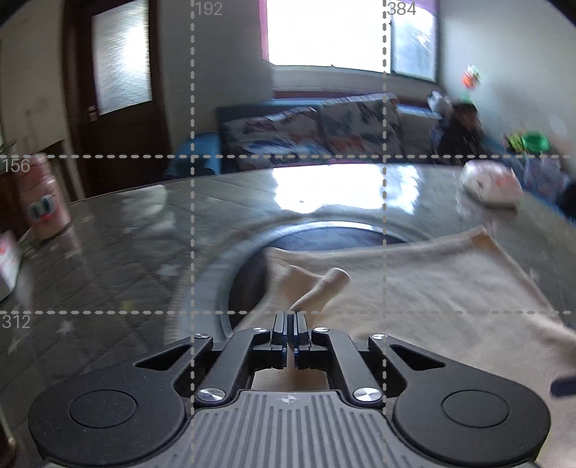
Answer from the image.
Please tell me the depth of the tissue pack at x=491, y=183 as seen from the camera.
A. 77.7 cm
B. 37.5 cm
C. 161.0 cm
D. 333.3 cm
B.

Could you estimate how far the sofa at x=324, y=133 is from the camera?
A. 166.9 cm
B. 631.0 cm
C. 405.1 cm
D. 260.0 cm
A.

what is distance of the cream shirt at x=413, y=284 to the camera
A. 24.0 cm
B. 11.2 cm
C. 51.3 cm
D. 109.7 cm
A.

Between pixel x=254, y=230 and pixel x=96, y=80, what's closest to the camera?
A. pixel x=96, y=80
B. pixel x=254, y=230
B.

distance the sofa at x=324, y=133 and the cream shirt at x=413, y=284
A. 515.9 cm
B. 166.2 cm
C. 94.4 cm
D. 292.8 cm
B.

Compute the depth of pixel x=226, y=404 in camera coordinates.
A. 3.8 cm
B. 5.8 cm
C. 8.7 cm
B.

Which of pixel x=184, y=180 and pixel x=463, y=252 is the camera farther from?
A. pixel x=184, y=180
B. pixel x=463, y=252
A.

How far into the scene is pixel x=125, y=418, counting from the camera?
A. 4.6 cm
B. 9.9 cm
A.

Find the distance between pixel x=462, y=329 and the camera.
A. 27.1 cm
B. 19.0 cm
B.

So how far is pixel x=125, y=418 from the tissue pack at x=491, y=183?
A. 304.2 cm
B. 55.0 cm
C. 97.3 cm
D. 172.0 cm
B.

